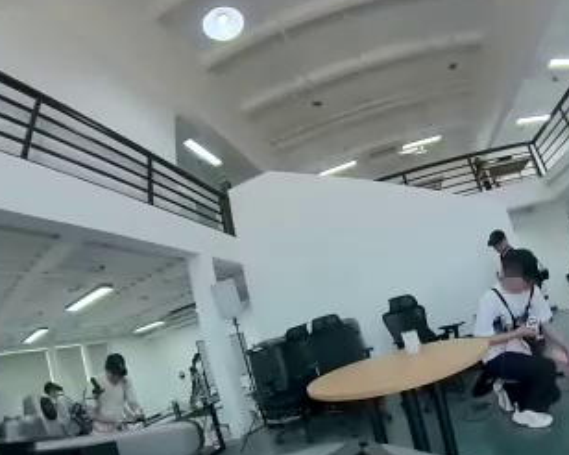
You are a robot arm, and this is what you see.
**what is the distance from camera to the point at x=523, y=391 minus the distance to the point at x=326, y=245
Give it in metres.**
about -2.64 metres

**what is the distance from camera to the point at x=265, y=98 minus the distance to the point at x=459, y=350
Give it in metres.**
about 5.16 metres

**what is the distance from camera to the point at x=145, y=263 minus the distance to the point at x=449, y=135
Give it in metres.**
about -3.23 metres

